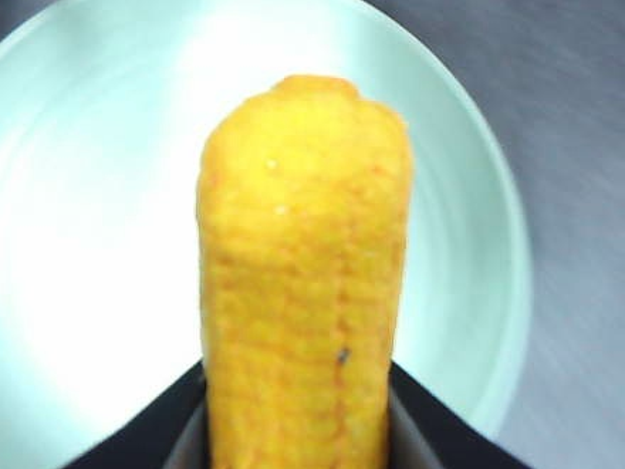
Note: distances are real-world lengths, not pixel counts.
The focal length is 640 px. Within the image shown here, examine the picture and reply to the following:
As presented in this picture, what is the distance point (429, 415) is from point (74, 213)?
159 millimetres

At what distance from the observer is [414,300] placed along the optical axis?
234 millimetres

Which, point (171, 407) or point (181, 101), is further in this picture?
point (181, 101)

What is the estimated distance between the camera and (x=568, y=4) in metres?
0.231

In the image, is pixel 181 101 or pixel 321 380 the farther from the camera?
pixel 181 101

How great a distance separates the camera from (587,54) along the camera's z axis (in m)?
0.233

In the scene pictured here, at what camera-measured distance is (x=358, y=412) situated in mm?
95

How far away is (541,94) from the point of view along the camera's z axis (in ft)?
0.767

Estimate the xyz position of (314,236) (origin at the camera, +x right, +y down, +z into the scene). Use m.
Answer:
(0.000, 0.000, 0.089)

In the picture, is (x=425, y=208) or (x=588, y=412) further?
(x=588, y=412)

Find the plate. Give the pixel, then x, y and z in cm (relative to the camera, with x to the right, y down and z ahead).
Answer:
(30, 265), at (-9.8, 1.1, 22.1)

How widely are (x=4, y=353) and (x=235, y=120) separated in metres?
0.169

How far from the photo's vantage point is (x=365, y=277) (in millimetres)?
93

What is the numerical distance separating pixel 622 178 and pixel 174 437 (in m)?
0.205

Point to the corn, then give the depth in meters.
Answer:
[304,319], 0.090 meters

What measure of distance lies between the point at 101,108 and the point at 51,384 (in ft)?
0.326

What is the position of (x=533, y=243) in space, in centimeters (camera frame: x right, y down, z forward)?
(8.2, 0.3, 24.1)

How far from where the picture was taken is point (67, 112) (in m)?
0.210

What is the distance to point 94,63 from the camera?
205 mm
